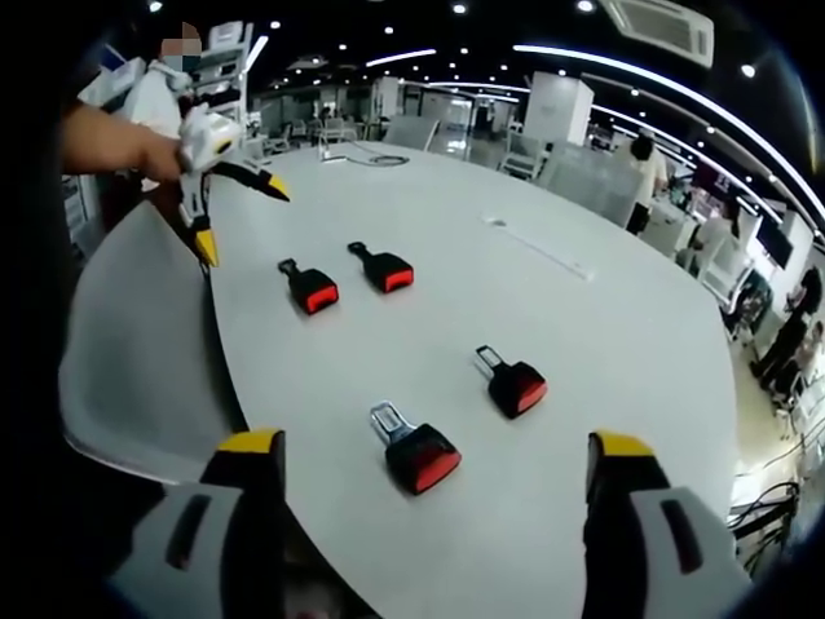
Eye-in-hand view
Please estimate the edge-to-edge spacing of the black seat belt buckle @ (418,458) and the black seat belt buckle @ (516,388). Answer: roughly 7 centimeters
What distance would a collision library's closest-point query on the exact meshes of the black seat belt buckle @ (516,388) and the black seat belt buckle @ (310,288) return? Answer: roughly 18 centimeters
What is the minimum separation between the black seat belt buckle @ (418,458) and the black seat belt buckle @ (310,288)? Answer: roughly 15 centimeters
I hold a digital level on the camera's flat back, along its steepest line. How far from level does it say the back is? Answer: roughly 49 degrees
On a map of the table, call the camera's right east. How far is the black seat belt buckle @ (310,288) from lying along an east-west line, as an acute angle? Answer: roughly 43 degrees
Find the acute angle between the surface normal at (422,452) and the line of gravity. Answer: roughly 3 degrees
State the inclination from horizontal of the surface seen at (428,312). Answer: roughly 0 degrees
